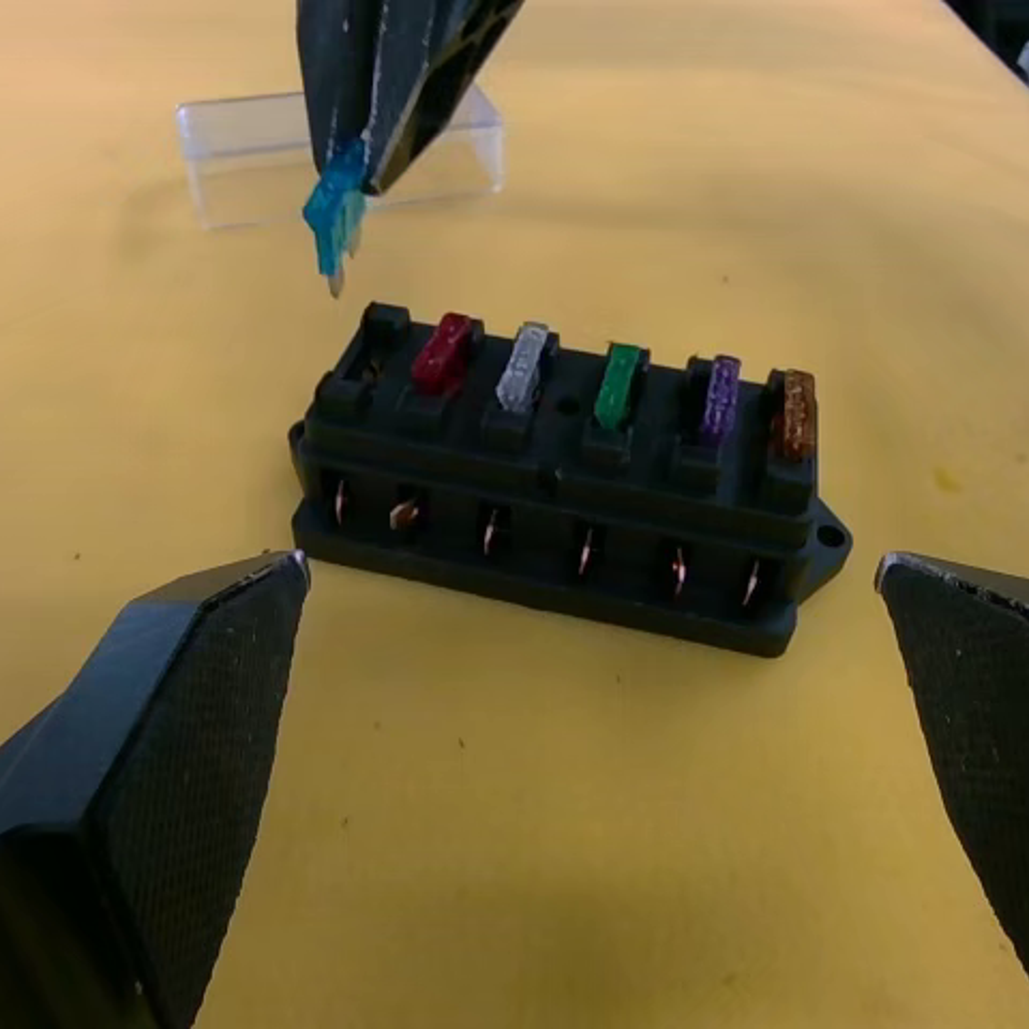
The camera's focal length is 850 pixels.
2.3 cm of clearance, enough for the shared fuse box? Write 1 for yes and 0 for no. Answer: 0
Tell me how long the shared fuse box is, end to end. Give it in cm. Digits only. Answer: 10.5
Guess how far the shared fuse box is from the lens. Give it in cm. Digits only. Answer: 14.4
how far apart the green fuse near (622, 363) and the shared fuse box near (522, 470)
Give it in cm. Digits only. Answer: 2.8
